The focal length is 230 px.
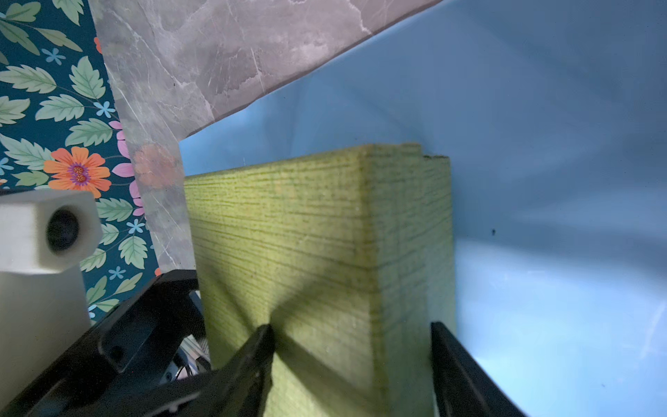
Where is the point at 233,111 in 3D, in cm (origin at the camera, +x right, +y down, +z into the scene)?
(-11.9, -8.6, 23.6)

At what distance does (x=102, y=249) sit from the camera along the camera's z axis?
1.702 ft

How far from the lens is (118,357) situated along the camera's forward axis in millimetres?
120

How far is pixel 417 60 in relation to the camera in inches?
4.98

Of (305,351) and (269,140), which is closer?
(305,351)

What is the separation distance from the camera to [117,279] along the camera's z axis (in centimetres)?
53.9

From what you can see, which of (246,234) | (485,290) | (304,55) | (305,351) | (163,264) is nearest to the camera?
(305,351)

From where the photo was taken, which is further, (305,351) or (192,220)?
(192,220)

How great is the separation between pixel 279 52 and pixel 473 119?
0.153 m

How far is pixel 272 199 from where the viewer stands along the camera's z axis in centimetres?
8.3

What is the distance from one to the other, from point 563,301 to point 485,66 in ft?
0.365

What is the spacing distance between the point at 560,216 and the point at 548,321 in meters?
0.052

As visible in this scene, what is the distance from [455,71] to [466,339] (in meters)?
0.144

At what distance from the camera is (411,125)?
0.443 feet

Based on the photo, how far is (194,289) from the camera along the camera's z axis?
0.544 ft

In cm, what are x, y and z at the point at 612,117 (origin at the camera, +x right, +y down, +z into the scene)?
(10.2, -3.1, 9.0)

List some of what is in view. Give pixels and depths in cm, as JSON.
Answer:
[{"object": "box", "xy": [288, 235], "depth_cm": 7.9}]

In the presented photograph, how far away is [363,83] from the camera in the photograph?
147 mm
